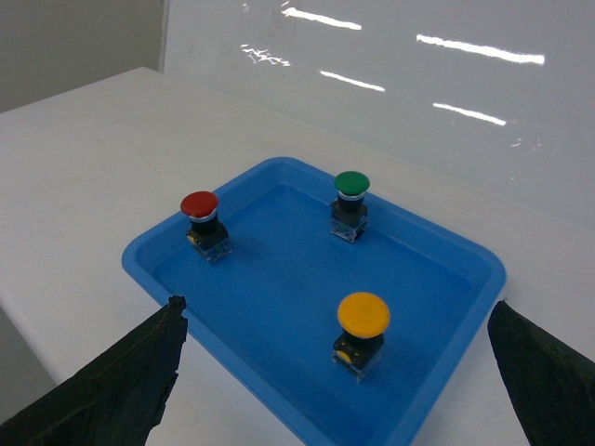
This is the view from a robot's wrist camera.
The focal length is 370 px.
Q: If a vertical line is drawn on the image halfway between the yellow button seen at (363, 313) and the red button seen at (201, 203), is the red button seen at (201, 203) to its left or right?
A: left
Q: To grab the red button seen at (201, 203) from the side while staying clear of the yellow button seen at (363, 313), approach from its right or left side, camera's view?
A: left
